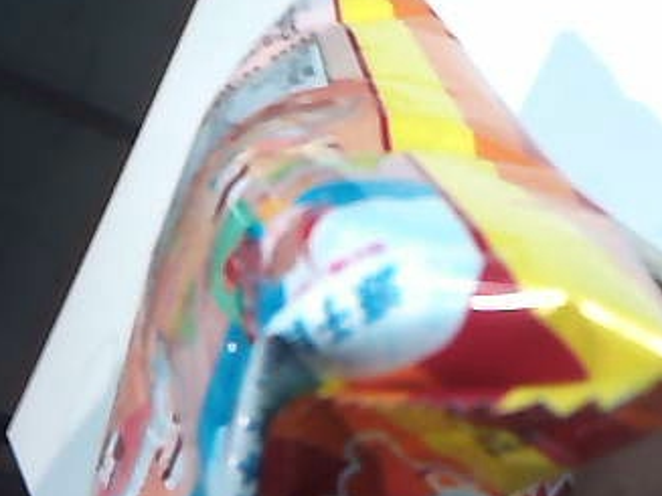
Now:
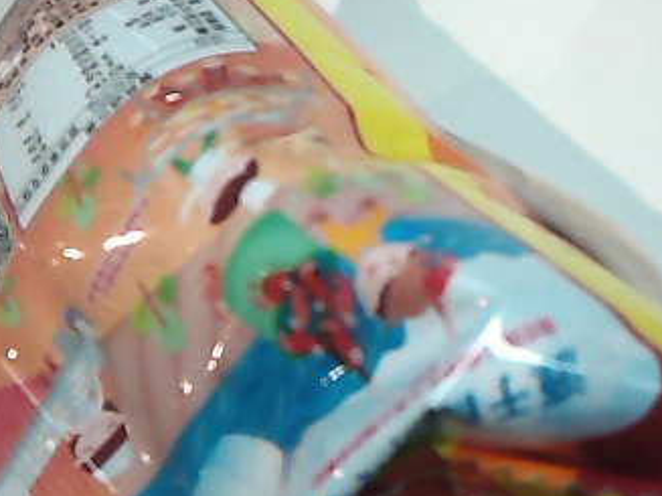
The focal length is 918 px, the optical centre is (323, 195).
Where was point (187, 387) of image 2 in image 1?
moved
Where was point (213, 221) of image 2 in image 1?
moved
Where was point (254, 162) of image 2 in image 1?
moved
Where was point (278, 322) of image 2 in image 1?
moved
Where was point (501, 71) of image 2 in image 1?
out of view
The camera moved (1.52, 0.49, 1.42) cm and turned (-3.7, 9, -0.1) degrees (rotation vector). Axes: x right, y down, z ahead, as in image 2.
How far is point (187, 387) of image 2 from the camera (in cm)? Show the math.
Match in image 1: it moved, so can't triangulate
Depth: about 10.6 cm
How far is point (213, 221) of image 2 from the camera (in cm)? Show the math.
Match in image 1: it moved, so can't triangulate
Depth: about 11.0 cm
